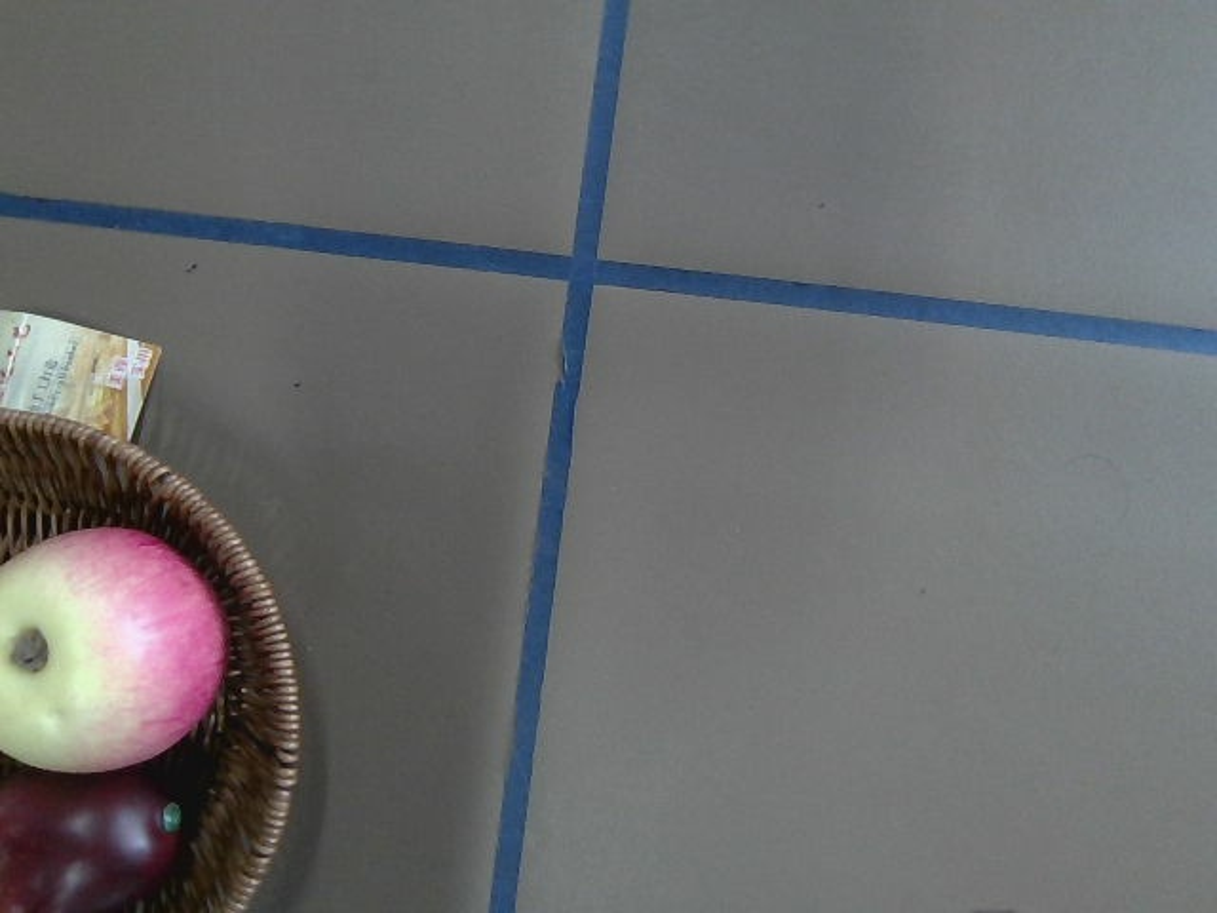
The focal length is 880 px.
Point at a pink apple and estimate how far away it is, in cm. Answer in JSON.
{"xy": [111, 626], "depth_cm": 28.0}
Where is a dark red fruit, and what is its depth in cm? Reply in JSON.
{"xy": [86, 837], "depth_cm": 30.0}
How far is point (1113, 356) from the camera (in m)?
0.350
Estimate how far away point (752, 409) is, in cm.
35.4
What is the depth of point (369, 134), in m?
0.361
